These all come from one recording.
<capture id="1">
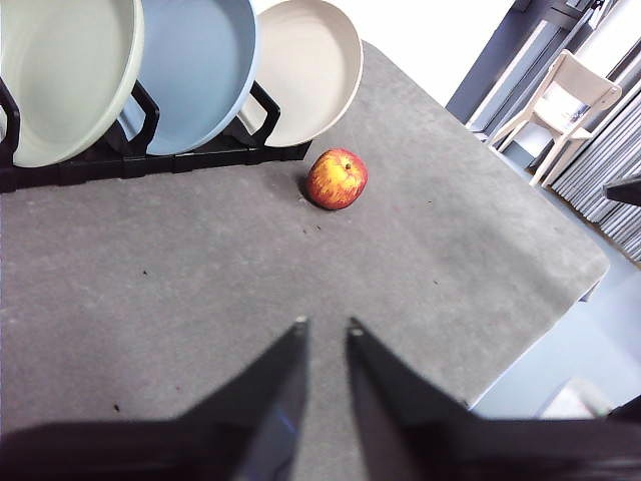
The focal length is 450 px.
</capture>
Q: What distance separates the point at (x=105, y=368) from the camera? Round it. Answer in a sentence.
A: It's roughly 13 inches from the lens.
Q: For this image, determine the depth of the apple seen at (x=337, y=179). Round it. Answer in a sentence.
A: Its depth is about 21 inches.
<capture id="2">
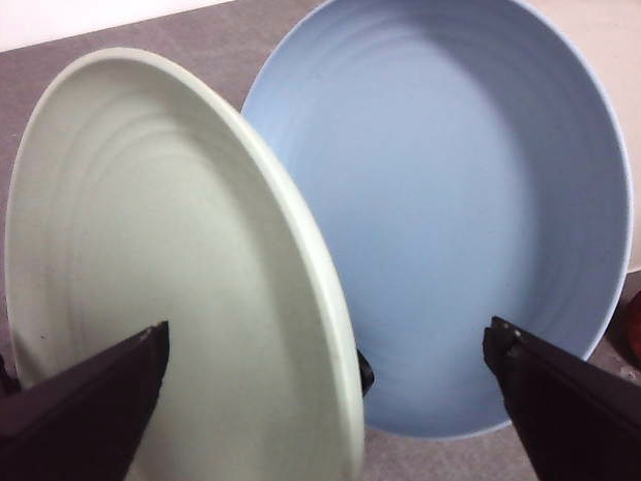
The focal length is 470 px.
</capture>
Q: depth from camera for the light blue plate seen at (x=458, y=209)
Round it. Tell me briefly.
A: Roughly 8 inches from the viewpoint.
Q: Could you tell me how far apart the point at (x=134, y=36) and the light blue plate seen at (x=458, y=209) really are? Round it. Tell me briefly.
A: approx 16 inches
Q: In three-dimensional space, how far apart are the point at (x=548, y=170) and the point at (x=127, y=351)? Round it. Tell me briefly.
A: roughly 6 inches
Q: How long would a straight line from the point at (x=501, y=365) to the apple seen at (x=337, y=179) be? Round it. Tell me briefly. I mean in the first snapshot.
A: Just about 11 inches.
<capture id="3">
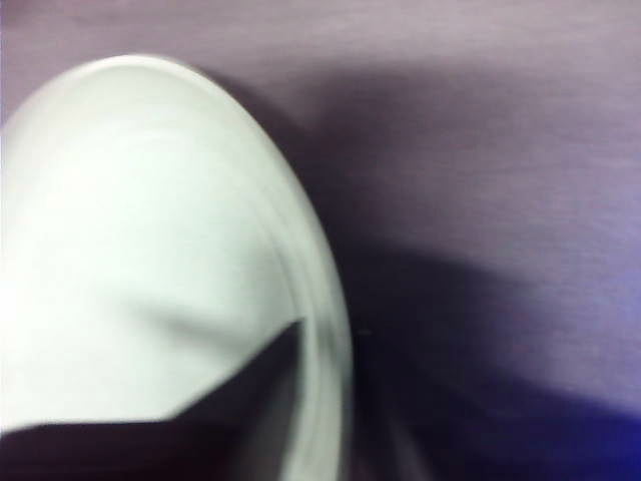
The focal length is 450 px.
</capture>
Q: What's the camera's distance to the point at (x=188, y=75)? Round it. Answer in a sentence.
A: The depth is 7 inches.
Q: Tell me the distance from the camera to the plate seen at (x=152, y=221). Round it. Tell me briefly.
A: Close to 7 inches.
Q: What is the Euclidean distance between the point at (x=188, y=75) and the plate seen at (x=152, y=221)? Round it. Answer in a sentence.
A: It comes to 2 inches.
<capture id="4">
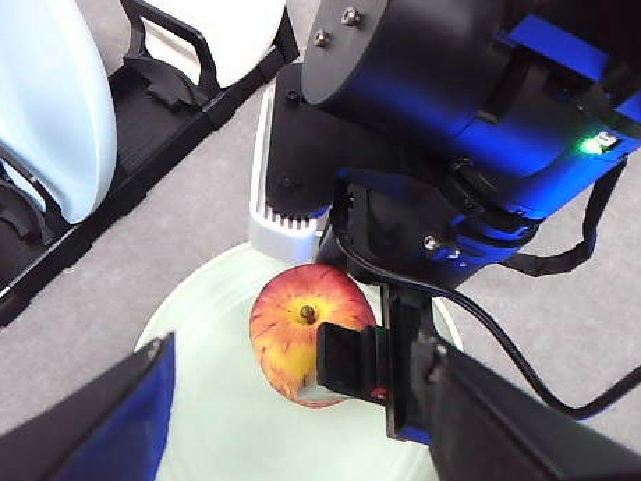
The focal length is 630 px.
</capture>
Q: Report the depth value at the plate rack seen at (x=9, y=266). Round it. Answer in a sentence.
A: It's about 18 inches away.
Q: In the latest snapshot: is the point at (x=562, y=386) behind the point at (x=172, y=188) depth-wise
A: no
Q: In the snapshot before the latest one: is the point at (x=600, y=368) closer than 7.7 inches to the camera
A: yes
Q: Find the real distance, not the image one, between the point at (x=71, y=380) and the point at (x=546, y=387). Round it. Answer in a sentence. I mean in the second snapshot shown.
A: That's roughly 3 inches.
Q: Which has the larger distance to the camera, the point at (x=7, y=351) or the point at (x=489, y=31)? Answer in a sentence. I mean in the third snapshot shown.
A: I think the point at (x=7, y=351).
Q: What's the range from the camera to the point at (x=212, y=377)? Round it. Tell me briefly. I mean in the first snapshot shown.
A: About 14 inches from the camera.
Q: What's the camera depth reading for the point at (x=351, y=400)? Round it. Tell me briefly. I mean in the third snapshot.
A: Approximately 5 inches.
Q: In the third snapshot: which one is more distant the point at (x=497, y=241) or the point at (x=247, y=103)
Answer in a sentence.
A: The point at (x=247, y=103) sits farther back.
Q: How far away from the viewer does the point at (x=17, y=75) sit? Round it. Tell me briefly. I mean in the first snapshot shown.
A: Depth: 17 inches.
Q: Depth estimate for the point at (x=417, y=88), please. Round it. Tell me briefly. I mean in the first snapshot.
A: Approximately 42 inches.
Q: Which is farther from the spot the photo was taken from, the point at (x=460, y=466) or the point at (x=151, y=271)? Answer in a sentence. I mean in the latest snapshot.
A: The point at (x=151, y=271), it's more distant.
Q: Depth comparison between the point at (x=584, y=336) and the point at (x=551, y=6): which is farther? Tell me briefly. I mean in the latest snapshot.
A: the point at (x=584, y=336)
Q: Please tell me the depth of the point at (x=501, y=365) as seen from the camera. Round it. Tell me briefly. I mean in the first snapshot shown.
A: Looks like 21 inches.
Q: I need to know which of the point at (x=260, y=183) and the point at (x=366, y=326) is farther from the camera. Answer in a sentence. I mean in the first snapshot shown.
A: I'd go with the point at (x=260, y=183).
